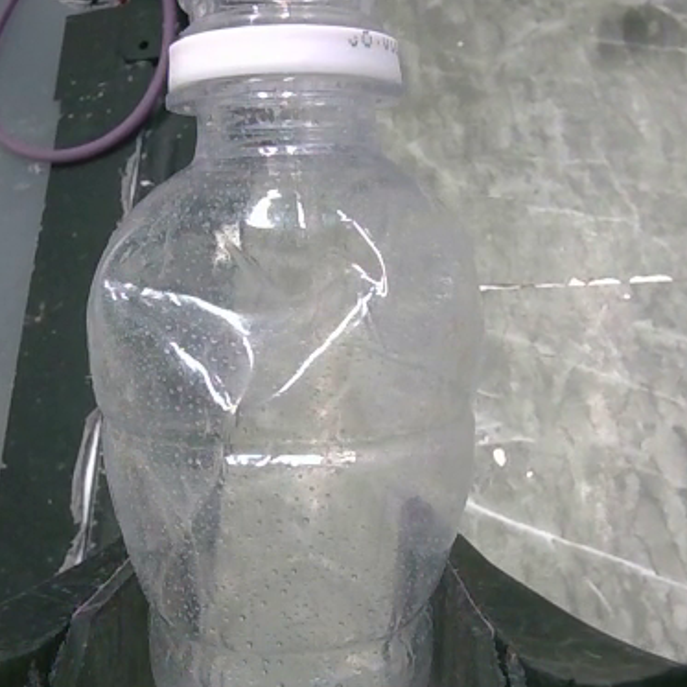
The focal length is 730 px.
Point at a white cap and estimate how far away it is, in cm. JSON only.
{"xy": [262, 48], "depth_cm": 8.3}
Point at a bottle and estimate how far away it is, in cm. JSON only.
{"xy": [286, 304], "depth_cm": 8.1}
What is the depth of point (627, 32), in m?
0.37
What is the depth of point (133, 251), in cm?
8.8
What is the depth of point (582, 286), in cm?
34.1
